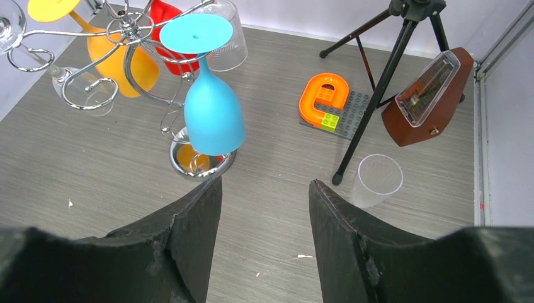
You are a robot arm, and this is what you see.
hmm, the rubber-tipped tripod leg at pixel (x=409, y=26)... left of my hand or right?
Right
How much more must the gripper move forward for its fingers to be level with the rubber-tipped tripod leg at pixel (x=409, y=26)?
~31 cm
